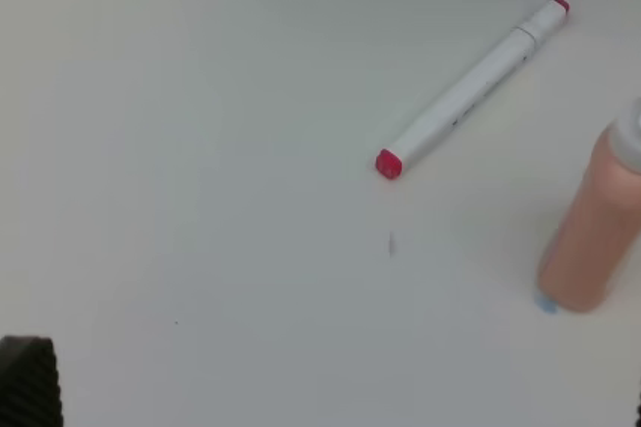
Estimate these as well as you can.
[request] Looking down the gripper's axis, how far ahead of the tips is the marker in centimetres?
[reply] 31.9 cm.
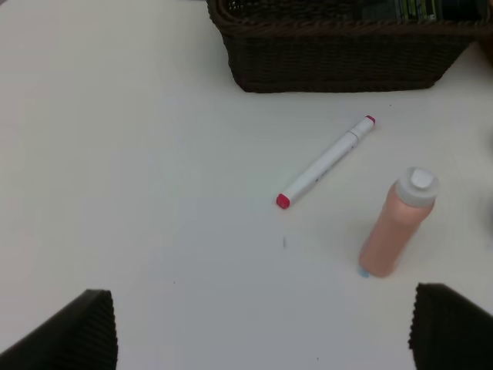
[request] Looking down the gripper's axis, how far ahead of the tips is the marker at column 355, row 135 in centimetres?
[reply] 36.0 cm.
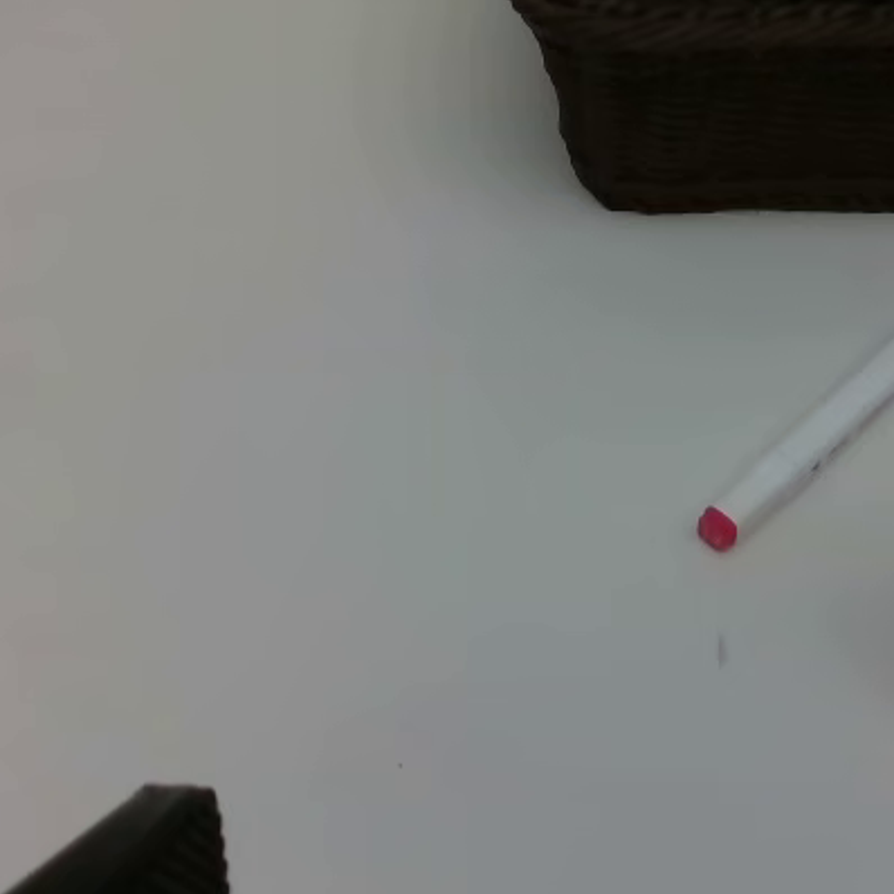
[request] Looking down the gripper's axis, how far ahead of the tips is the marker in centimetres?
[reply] 33.3 cm.
